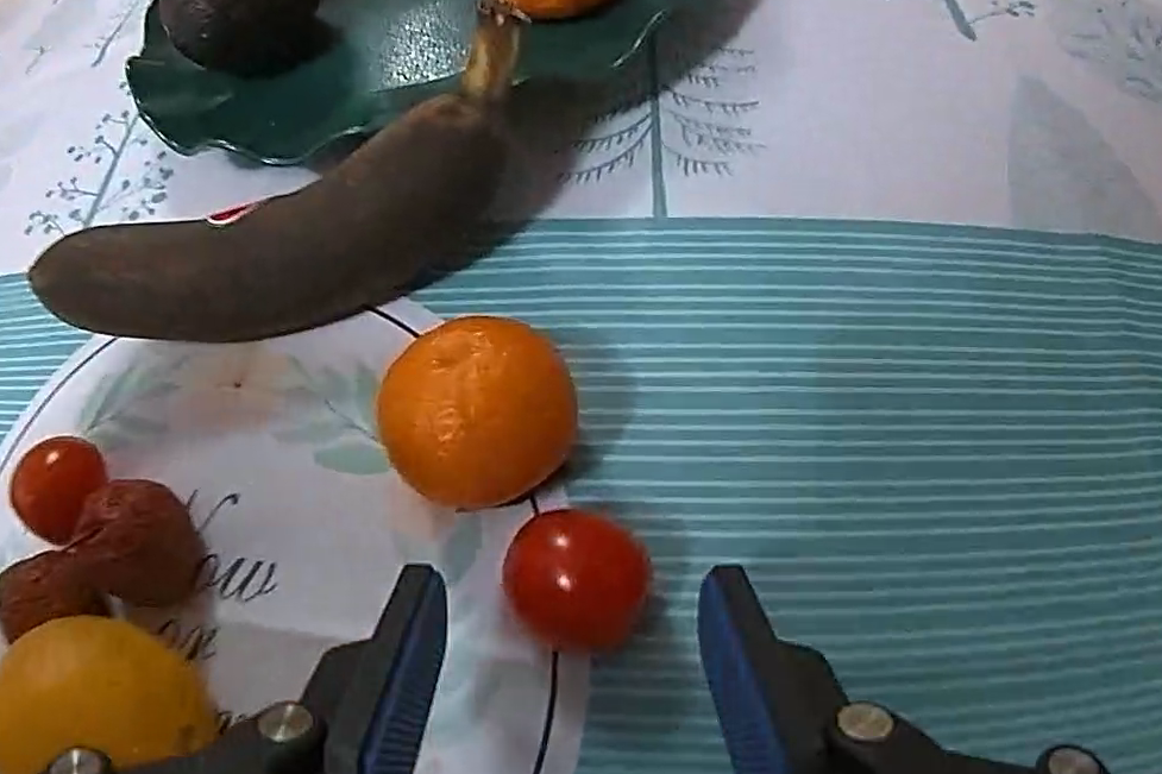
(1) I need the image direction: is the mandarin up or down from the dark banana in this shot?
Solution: down
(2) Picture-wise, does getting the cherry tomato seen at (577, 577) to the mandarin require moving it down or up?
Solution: up
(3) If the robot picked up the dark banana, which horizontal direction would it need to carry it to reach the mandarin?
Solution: right
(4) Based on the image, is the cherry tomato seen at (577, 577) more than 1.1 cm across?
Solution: Yes.
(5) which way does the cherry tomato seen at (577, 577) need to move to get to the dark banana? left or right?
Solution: left
